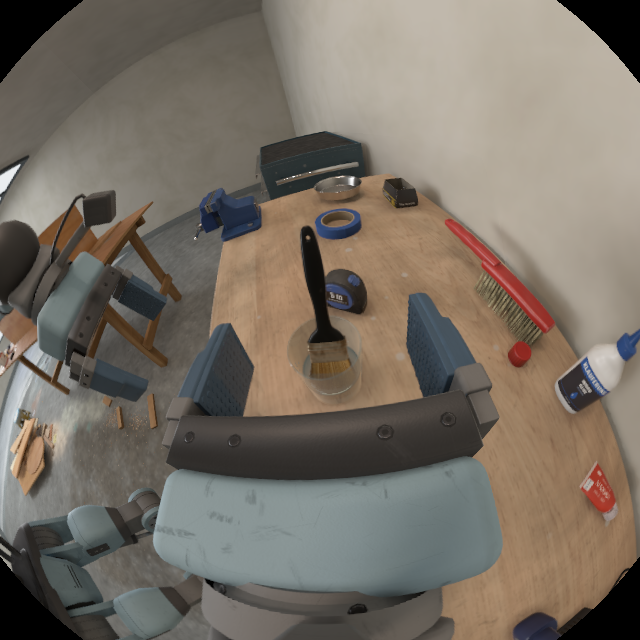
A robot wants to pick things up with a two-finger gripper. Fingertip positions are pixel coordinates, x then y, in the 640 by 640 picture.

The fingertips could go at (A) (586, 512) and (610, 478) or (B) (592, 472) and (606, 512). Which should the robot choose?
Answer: A

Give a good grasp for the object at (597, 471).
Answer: [[590, 513], [609, 480]]

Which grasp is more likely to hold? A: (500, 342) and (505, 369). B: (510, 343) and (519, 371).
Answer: B

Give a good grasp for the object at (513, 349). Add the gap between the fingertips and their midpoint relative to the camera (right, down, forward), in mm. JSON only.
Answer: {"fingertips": [[506, 344], [529, 369]], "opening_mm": 55, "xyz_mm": [297, 55, 271]}

